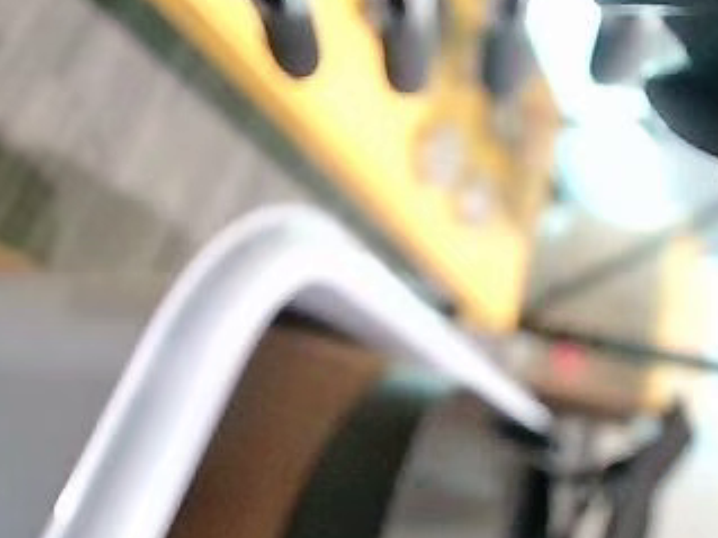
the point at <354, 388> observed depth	27 centimeters
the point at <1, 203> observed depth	66 centimeters
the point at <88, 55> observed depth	69 centimeters
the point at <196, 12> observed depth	56 centimeters
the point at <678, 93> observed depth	7 centimeters
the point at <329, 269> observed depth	27 centimeters
